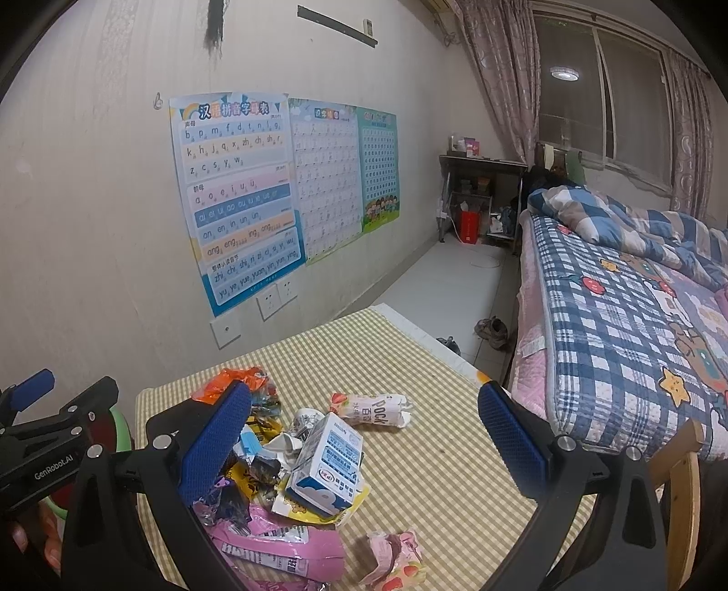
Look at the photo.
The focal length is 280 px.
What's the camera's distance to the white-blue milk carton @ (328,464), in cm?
22.1 cm

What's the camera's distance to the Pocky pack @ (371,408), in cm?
32.0 cm

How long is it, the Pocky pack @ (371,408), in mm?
99 mm

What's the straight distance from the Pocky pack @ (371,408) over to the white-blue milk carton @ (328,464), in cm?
10.9 cm

